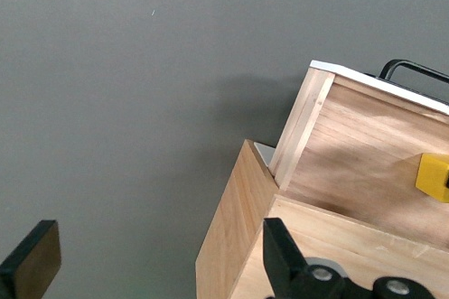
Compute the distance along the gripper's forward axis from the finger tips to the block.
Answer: ~256 mm
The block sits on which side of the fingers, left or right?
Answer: Right
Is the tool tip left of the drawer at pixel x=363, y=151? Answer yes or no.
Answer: Yes
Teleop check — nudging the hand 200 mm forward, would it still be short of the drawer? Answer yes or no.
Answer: Yes
